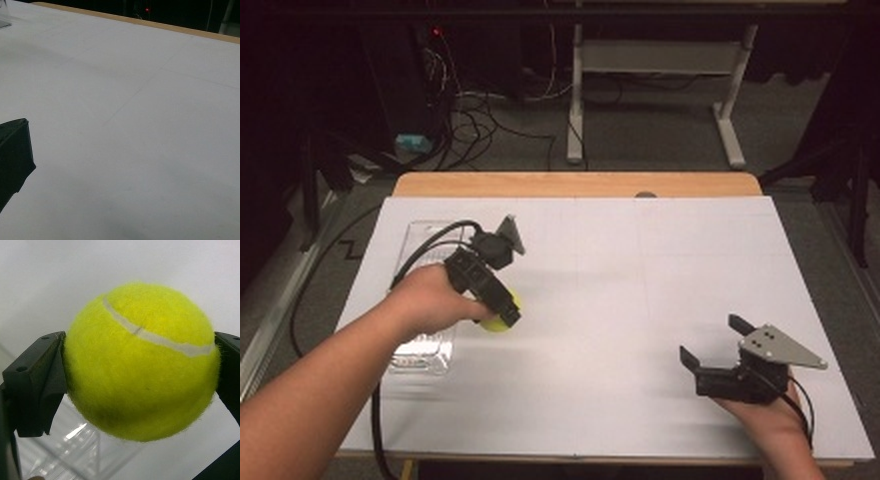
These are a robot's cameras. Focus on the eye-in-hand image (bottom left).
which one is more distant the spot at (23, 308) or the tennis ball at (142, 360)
The spot at (23, 308)
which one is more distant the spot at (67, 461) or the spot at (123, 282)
The spot at (67, 461)
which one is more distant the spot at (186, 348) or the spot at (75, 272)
The spot at (75, 272)
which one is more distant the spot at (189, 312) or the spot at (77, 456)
The spot at (77, 456)
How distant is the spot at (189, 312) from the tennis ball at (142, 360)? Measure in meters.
0.028 meters
